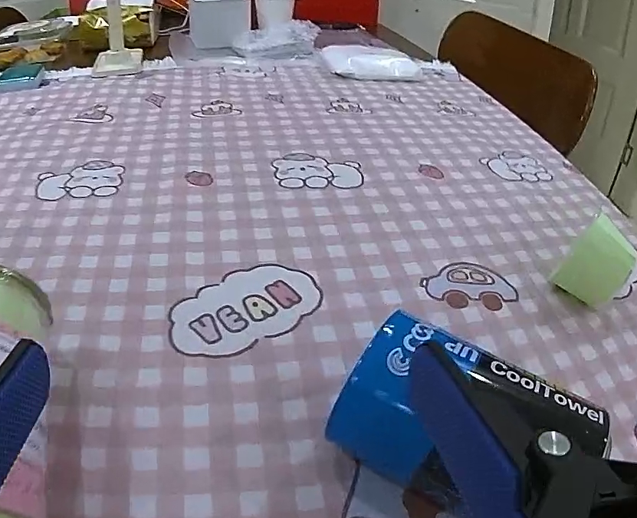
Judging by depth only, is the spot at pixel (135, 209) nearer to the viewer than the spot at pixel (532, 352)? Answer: no
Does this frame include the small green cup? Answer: yes
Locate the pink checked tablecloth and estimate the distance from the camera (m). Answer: (230, 191), 0.371m
